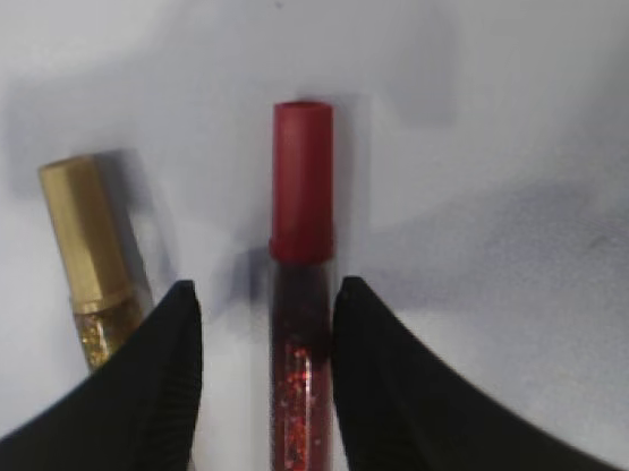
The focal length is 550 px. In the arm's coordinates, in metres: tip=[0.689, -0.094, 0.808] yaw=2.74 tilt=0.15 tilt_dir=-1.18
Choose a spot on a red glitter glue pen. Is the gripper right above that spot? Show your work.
Red glitter glue pen: at (300, 268)
Where the gripper would land: (263, 294)
Error right in the image: about 0.008 m
Error up in the image: about 0.010 m
Image right, in the arm's axes = (cos(yaw), sin(yaw)) = (cos(2.74), sin(2.74)) = (-0.920, 0.391)
Image up, in the arm's axes = (-sin(yaw), cos(yaw)) = (-0.391, -0.920)
Move = error right * image right + error up * image up = 0.008 * (-0.920, 0.391) + 0.010 * (-0.391, -0.920) = (-0.011, -0.006) m
Goal = tip + move = (0.689, -0.094) + (-0.011, -0.006) = (0.678, -0.100) m
Distance to move = sqrt((-0.011)^2 + (-0.006)^2) = 0.013 m
Lined up (within 0.02 m)? 0.013 < 0.02, so yes
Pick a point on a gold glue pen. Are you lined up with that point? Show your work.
Gold glue pen: at (94, 256)
Where the gripper would land: (263, 294)
Error right in the image: about -0.035 m
Error up in the image: about 0.009 m
Image right, in the arm's axes = (cos(yaw), sin(yaw)) = (cos(2.74), sin(2.74)) = (-0.920, 0.391)
Image up, in the arm's axes = (-sin(yaw), cos(yaw)) = (-0.391, -0.920)
Move = error right * image right + error up * image up = -0.035 * (-0.920, 0.391) + 0.009 * (-0.391, -0.920) = (0.029, -0.022) m
Goal = tip + move = (0.689, -0.094) + (0.029, -0.022) = (0.718, -0.116) m
Distance to move = sqrt(0.029^2 + (-0.022)^2) = 0.036 m
Lined up (within 0.02 m)? 0.036 >= 0.02, so no
